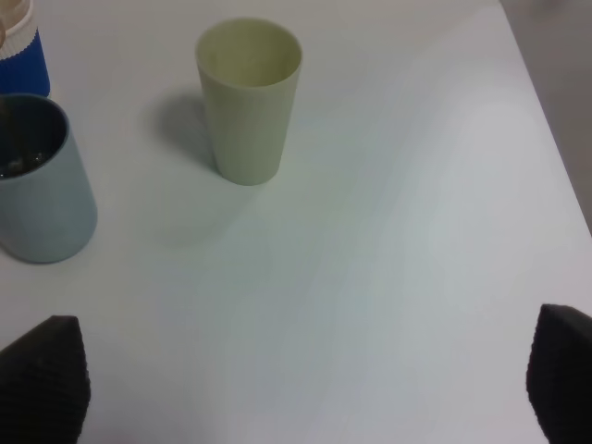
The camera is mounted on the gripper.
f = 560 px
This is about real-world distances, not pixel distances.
The direct distance between the point at (147, 41) and the point at (417, 117) works out to 10.5 in.
Of the pair the point at (417, 117) and the point at (536, 395), the one farther out is the point at (417, 117).
Seen from the camera, the point at (364, 131) lies further off than the point at (542, 321) by about 14.8 in.
Of the pair the point at (147, 41) and the point at (230, 422), the one farther out is the point at (147, 41).
The direct distance between the point at (536, 395) and the point at (230, 422) works out to 9.6 in.
